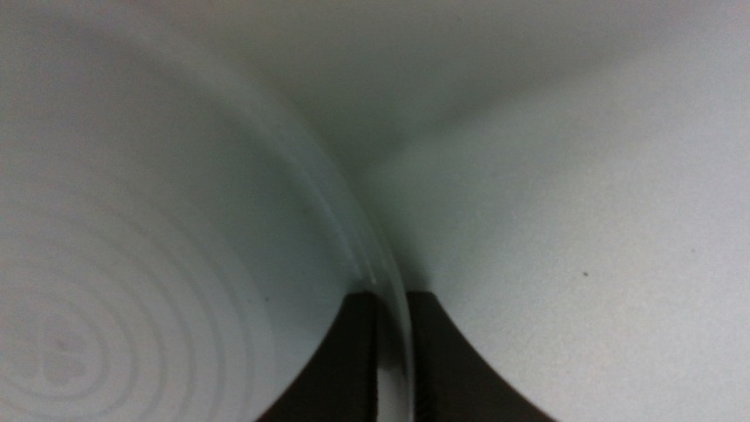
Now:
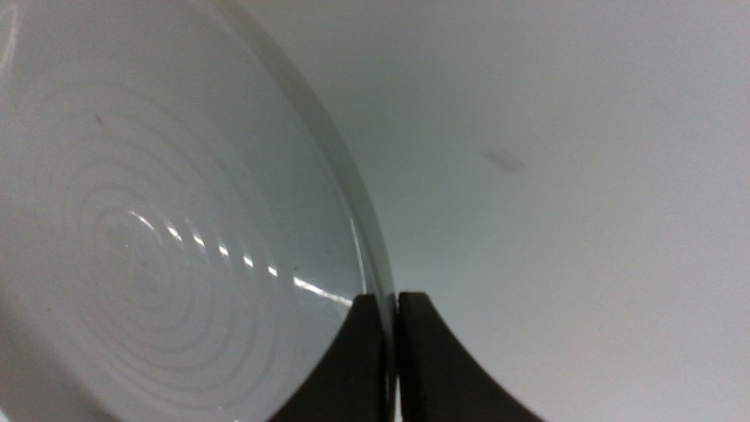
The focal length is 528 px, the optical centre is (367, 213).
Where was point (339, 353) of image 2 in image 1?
on the gripper
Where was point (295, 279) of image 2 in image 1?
moved
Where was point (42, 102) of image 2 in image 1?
out of view
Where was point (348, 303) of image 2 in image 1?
moved
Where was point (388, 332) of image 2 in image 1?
on the gripper
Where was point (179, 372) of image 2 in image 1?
out of view
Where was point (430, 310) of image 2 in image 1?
on the gripper
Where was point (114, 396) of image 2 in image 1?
out of view
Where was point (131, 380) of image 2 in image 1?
out of view
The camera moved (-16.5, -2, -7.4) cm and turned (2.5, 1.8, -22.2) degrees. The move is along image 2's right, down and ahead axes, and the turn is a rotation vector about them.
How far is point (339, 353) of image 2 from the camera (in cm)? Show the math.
Match in image 1: it moves with the camera, so can't triangulate
Depth ≈ 9.2 cm
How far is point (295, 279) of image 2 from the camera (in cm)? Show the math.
Match in image 1: it moved, so can't triangulate
Depth ≈ 11.7 cm
